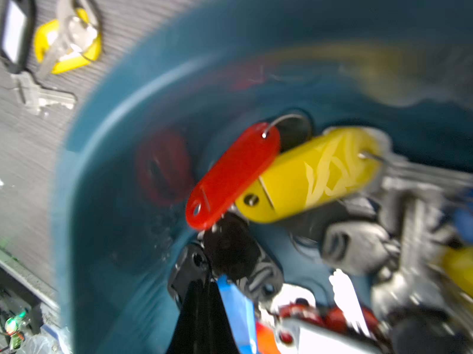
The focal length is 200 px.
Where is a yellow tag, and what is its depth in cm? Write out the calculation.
Location: (321, 170)
Edges: (295, 148), (320, 204)
Size in pixels = sqrt((320 - 295)^2 + (204 - 148)^2) = 61 px
Real size: about 2.1 cm
Depth = focal length * real size / size in pixels = 200 * 2.1 / 61 = 6.9 cm
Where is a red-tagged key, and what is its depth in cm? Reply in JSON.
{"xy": [250, 148], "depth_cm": 7.4}
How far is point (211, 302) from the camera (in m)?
0.077
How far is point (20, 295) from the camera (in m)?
0.247
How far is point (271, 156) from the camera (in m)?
0.069
